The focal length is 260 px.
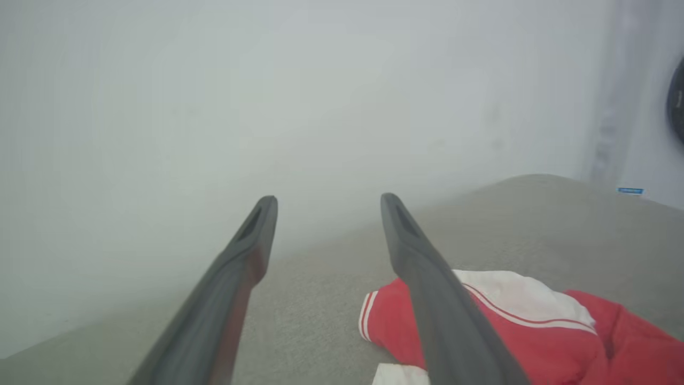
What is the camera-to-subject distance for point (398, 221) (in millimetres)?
89

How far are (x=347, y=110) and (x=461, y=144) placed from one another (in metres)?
0.344

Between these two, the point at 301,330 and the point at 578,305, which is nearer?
the point at 578,305

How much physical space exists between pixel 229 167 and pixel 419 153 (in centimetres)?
45.1

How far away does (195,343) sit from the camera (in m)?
0.056

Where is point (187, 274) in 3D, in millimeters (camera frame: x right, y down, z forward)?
(-333, 197, 553)

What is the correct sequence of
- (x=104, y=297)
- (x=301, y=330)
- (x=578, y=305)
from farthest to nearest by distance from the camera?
(x=104, y=297) > (x=301, y=330) > (x=578, y=305)

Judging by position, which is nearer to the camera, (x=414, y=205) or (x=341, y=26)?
(x=341, y=26)

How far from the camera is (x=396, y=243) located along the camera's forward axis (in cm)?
8.3

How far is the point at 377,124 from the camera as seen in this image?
60.6 cm

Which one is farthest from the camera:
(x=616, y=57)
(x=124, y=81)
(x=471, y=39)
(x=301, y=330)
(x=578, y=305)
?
(x=616, y=57)

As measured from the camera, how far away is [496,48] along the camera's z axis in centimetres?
65.6

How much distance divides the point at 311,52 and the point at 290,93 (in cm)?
9.0

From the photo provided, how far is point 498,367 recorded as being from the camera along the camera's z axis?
0.047m

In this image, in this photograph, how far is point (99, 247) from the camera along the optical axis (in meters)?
0.484

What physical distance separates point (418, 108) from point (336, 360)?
55.3 centimetres

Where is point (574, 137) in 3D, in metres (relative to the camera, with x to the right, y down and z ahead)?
(0.793, -0.155, 0.858)

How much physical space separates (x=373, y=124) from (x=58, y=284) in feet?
2.384

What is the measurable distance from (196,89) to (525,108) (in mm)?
848

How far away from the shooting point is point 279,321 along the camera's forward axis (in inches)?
12.15

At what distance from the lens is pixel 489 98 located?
69.0 centimetres

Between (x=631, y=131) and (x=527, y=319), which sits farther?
(x=631, y=131)

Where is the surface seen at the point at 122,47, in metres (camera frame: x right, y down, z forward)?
(-0.366, -0.225, 0.416)
